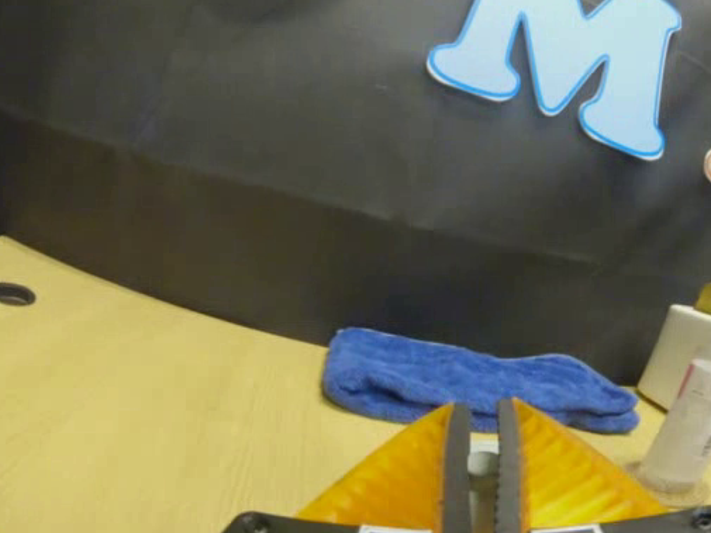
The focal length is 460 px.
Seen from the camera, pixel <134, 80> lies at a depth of 18.4 in.
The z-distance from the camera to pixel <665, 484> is 10.7 in.
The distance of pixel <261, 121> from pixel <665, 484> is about 22.9 in.
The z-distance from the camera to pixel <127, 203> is 19.8 in.
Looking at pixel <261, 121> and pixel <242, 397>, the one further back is pixel <261, 121>.
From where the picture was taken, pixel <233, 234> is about 20.4 in away.
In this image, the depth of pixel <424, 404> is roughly 15.6 in.
